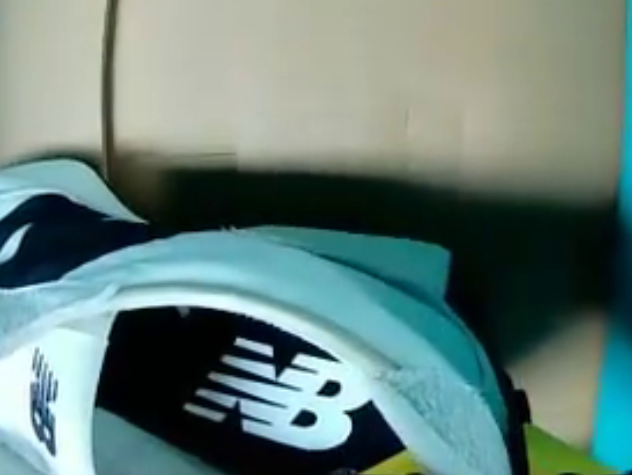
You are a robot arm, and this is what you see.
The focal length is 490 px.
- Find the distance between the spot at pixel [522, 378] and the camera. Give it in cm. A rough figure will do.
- 18 cm
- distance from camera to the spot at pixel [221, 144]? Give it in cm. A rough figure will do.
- 18 cm
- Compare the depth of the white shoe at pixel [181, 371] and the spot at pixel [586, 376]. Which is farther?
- The spot at pixel [586, 376]
